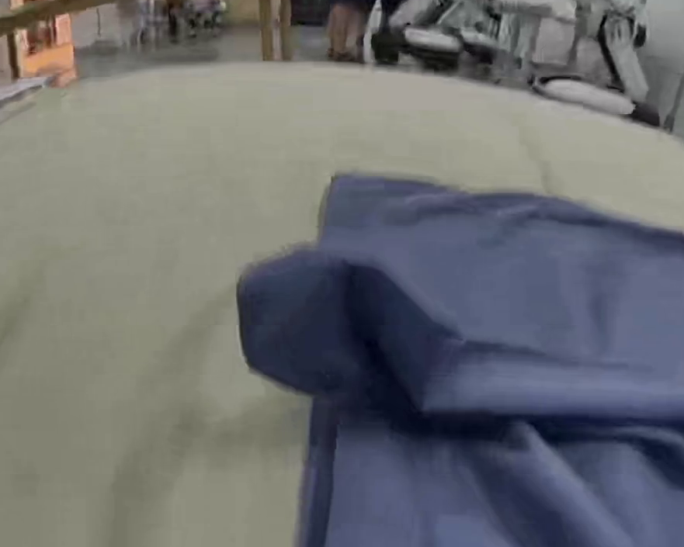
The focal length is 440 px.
Input: Please tell me the depth of the surface at (574, 84) as seen from the camera. Roughly is fine. Don't use digits.
Output: two thousand fifty-three millimetres
Input: which one is more distant the surface at (119, 503) or the surface at (343, 161)
Output: the surface at (343, 161)
Input: What's the depth of the surface at (401, 209) in this frame? Roughly is fine. Don't use digits.
Output: two hundred fifty-nine millimetres
Input: Identify the one closer to the camera: the surface at (673, 448) or the surface at (106, 46).
Output: the surface at (673, 448)
Input: Please determine how far apart the surface at (673, 448) and the surface at (411, 428) are. Roughly is fine. Don't use digits.
Output: one hundred millimetres
